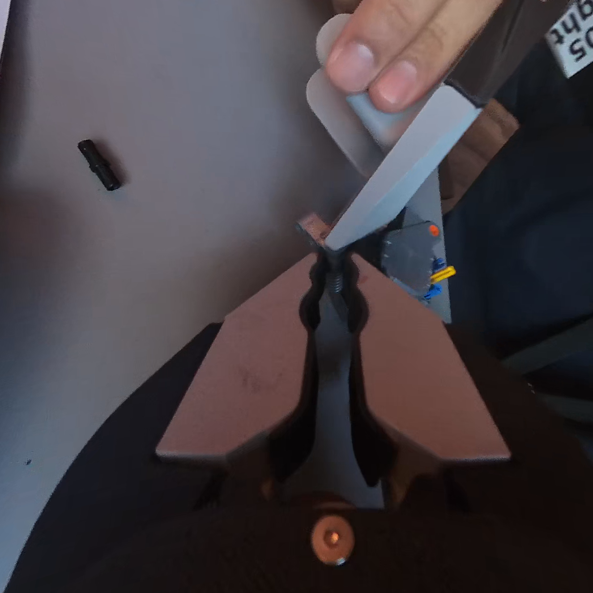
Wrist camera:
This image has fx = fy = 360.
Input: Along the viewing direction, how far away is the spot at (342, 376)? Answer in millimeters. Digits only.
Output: 169
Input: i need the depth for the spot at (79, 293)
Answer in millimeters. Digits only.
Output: 118
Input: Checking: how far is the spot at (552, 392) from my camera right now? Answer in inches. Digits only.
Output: 9.1
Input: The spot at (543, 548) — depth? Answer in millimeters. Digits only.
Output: 49
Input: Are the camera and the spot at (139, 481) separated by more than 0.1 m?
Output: no
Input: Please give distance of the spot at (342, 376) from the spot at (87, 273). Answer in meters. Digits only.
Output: 0.109
